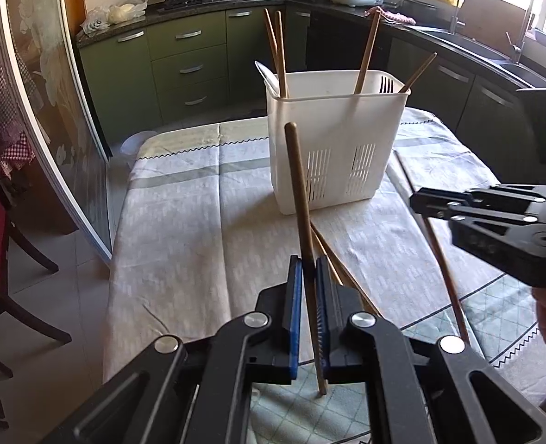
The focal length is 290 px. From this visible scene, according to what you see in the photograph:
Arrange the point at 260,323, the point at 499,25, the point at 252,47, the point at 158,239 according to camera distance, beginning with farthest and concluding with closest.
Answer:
the point at 252,47 → the point at 499,25 → the point at 158,239 → the point at 260,323

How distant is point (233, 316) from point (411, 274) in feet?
0.65

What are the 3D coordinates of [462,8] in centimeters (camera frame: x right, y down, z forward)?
(93.2, -107.3, 89.0)

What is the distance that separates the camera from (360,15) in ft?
3.19

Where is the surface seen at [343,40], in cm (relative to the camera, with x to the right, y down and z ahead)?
(32.2, -86.7, 113.6)

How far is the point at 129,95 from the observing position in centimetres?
141.7

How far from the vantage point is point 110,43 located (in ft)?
3.69

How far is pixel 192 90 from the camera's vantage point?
1599 millimetres

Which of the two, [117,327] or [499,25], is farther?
[499,25]

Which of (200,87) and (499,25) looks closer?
(499,25)

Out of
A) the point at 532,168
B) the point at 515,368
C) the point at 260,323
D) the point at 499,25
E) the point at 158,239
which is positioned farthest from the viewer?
the point at 499,25

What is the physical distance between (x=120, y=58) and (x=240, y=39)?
73.4 cm

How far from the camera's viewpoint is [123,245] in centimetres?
32.6

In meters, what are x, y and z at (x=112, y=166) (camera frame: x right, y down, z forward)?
(-1.013, -0.317, 1.560)

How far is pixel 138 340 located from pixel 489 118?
3.443ft

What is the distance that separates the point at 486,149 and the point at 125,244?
1.04 metres

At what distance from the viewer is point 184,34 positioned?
4.267 feet

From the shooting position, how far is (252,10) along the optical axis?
1.35 metres

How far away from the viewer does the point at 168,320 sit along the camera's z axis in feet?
0.88

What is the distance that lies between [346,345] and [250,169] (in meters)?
0.36

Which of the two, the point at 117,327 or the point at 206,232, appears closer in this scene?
the point at 117,327

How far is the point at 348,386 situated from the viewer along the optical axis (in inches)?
8.68

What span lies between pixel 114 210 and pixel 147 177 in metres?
1.12
